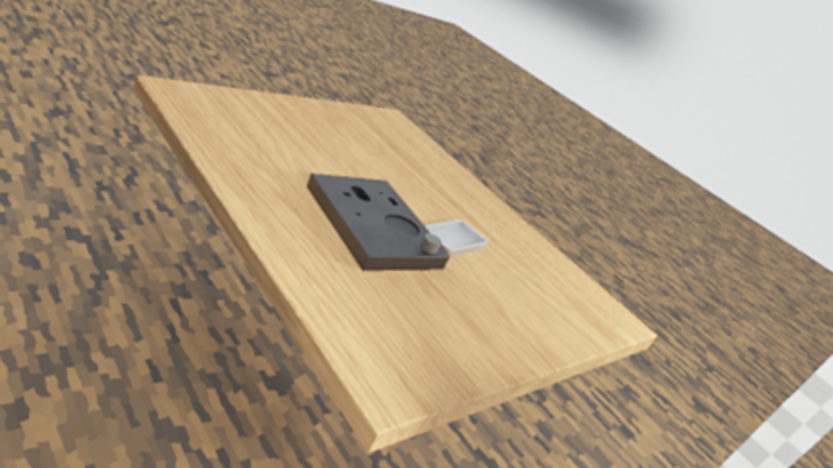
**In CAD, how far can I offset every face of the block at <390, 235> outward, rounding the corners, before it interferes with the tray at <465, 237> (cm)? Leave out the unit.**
1.1

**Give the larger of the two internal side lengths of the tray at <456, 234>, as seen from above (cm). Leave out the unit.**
9.1

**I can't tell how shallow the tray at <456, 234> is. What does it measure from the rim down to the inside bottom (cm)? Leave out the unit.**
0.8

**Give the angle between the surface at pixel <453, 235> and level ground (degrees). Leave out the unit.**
2

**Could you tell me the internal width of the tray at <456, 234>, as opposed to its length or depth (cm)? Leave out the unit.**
5.5

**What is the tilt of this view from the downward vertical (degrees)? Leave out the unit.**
63

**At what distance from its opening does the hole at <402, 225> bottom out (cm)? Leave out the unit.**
0.5

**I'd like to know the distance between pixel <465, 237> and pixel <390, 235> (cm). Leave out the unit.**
17.2

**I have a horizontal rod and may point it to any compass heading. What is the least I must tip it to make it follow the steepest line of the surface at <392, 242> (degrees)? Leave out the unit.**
2

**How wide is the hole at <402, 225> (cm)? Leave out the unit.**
5.4

